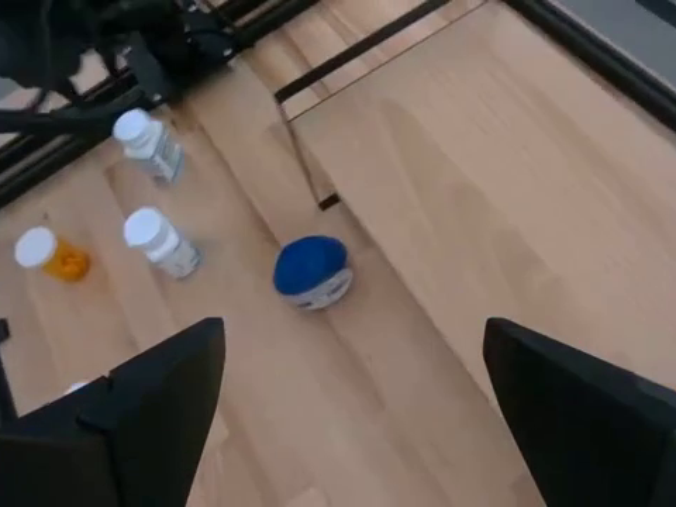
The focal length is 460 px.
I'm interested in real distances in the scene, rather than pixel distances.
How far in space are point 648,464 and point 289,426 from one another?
39.2 centimetres

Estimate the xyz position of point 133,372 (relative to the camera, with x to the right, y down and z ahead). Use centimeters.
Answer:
(-3.4, 2.0, 7.3)

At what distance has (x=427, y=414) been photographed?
40.8 centimetres

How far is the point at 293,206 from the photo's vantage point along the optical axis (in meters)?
0.507

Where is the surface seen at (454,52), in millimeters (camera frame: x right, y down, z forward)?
(91, -158, 364)

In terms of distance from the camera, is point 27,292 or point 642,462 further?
point 27,292

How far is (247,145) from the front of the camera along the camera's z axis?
0.546m

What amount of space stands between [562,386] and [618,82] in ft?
1.699

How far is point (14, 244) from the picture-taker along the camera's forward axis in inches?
21.66

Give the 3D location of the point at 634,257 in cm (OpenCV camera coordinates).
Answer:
(18.0, 0.2, 28.6)

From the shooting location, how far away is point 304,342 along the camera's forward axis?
448mm

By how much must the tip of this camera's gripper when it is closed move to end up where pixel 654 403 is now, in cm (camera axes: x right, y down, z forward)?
(4.0, 0.2, -4.3)

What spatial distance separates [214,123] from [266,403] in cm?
34.6

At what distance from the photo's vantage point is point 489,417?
399 millimetres

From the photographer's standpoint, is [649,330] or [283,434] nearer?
[649,330]

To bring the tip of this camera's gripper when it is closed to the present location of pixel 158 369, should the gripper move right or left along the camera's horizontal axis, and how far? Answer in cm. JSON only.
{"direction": "left", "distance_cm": 3.5}

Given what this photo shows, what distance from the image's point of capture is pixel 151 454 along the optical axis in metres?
0.068

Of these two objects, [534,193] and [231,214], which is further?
[231,214]

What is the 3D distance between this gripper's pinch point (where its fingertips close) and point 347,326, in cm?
34.3

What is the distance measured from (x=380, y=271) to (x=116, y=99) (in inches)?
16.64

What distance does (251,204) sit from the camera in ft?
1.693

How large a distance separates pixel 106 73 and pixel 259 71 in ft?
0.744

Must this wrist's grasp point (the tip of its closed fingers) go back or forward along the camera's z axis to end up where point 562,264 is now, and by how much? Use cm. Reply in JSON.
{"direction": "forward", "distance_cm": 18.1}

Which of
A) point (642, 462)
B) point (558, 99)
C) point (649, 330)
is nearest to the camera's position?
point (642, 462)

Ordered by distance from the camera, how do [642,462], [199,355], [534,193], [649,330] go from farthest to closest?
[534,193] → [649,330] → [199,355] → [642,462]

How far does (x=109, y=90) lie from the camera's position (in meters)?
0.589

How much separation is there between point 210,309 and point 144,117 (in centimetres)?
21.6
